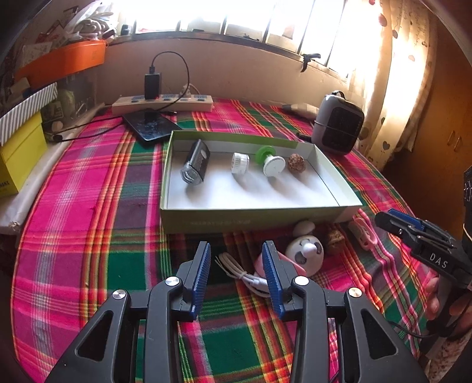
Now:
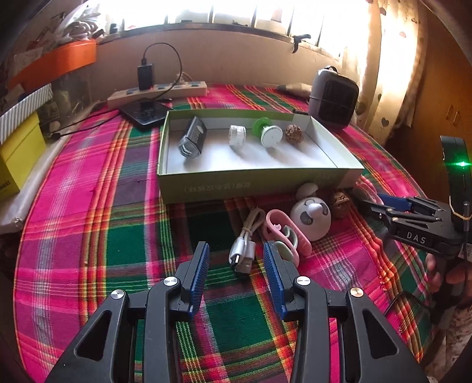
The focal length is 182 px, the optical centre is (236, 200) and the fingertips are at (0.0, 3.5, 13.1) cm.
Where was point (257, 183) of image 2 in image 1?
[257, 220]
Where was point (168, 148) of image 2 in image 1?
[171, 171]
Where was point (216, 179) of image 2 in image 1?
[217, 216]
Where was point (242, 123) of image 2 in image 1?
[246, 150]
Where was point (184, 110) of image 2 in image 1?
[189, 131]
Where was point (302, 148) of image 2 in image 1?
[303, 179]
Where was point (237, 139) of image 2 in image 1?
[240, 168]
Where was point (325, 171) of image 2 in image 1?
[323, 209]
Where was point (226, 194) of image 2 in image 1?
[226, 228]
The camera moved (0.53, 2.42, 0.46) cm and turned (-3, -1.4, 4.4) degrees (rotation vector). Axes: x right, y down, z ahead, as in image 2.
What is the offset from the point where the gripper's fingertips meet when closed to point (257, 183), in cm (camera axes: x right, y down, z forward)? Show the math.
In image 1: (257, 220)
Lens distortion: small
With the camera's turn undone = (257, 220) rotated by (3, 1.4, -4.4) degrees = (263, 209)
Shift in y = 209 - 183 = 26 px
Pixels from centre = 209 - 200 = 9 px
Depth = (focal length × move down - pixels from centre × move ahead) / shift = (182 × 2.42 - 9 × 0.46) / 26 = (440.44 - 4.14) / 26 = 436.3 / 26 = 16.8 cm
Right of the camera = (x - centre x) × depth / focal length = (257 - 236) × 16.8 / 182 = 1.9 cm
Down from the camera = (y - centre y) × depth / focal length = (183 - 200) × 16.8 / 182 = -1.6 cm
Offset = (right, down, depth) - fingertips = (1.9, -1.6, 16.8) - (0.0, 3.5, 13.1) = (1.9, -5.1, 3.7) cm
Would the fingertips close on that exact spot? no
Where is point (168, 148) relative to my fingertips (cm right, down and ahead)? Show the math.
In image 1: (171, 171)
Lens distortion: too large to triangulate
Estimated depth ≈ 21.7 cm
Right of the camera ≈ -8.7 cm
Down from the camera ≈ -6.6 cm
Offset = (right, down, depth) - fingertips = (-8.7, -6.6, 21.7) - (0.0, 3.5, 13.1) = (-8.7, -10.1, 8.6) cm
Would the fingertips close on that exact spot? no
